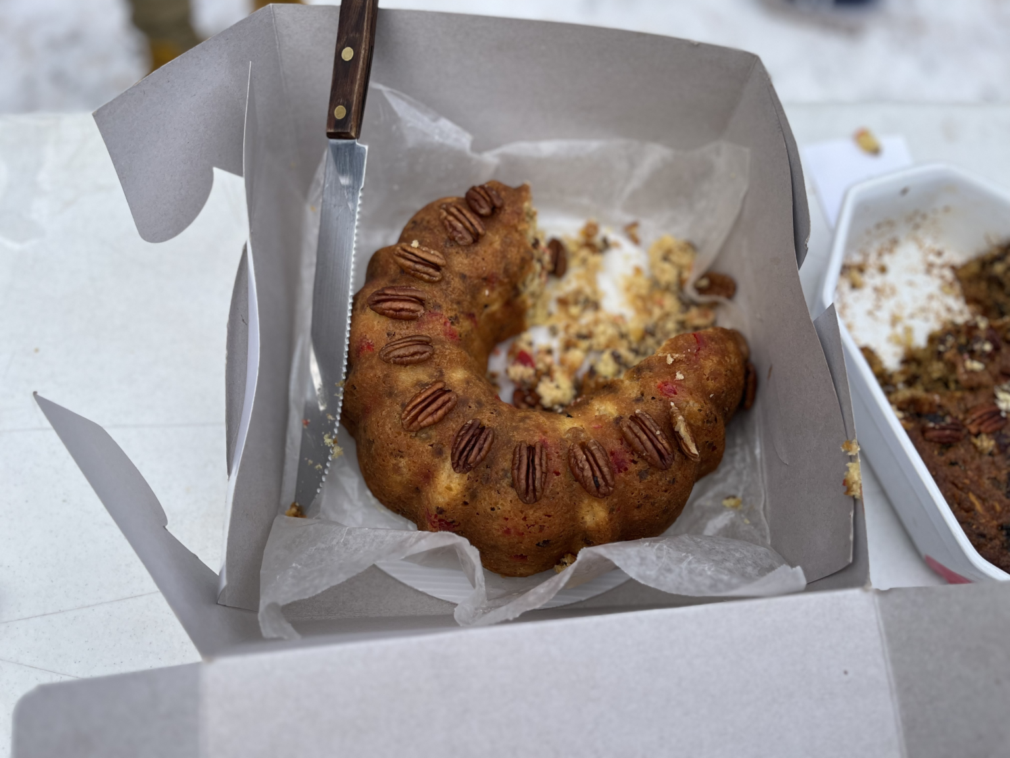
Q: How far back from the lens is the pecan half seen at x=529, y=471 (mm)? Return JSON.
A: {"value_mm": 543}
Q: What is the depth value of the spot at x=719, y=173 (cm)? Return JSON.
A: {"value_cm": 65.3}
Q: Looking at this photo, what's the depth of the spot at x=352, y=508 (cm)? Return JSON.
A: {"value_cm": 60.7}
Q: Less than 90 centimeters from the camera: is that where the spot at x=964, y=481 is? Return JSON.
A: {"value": true}
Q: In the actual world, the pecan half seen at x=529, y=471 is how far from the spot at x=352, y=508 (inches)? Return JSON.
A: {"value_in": 5.2}
